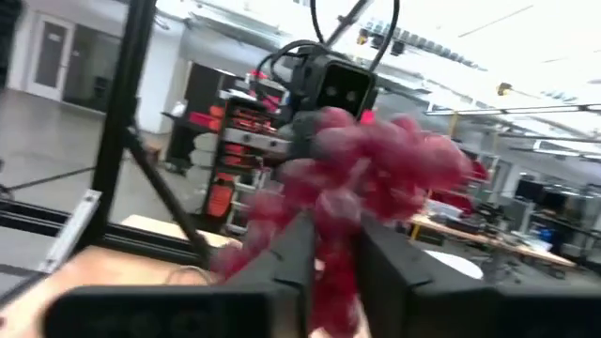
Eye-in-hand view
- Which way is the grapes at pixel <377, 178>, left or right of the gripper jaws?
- From what I can see, right.
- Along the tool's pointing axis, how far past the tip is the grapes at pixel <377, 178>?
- That'd be 0.014 m.
